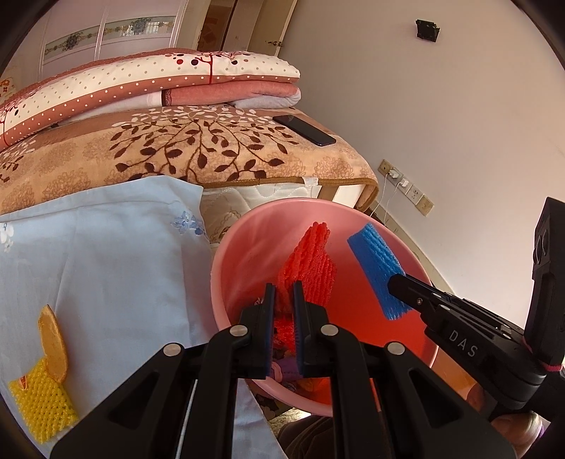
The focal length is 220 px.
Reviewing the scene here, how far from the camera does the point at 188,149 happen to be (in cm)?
30.2

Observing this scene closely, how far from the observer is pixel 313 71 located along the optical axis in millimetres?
1520

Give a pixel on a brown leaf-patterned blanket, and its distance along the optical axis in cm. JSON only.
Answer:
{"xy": [177, 148], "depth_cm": 29.5}

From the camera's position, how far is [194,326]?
0.456 feet

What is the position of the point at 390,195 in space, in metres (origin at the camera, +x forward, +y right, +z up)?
(1.205, 0.654, 0.228)

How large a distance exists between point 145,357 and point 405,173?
1.336 m

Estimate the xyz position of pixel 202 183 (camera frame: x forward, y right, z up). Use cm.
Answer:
(30.9, -12.3, 7.6)

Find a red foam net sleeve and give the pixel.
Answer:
(312,261)

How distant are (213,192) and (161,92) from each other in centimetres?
31.1

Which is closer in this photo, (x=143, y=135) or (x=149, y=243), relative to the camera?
(x=149, y=243)

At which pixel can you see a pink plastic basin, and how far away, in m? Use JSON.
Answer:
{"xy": [247, 233], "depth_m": 0.200}

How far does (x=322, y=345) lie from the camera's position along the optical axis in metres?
0.072

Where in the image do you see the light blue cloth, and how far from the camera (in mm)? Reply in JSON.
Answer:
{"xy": [106, 264], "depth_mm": 152}

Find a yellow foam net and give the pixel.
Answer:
[40, 403]

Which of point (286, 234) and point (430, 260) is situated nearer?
point (286, 234)

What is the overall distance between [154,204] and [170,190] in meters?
0.027

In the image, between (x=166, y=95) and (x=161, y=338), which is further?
(x=166, y=95)

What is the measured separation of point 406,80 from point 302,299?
141.9 cm

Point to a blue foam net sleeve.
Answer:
[376,268]

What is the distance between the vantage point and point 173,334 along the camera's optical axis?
13.2 centimetres

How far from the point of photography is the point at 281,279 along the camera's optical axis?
12.6cm

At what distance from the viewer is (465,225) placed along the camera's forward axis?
0.825 m

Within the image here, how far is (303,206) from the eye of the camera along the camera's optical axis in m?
0.243
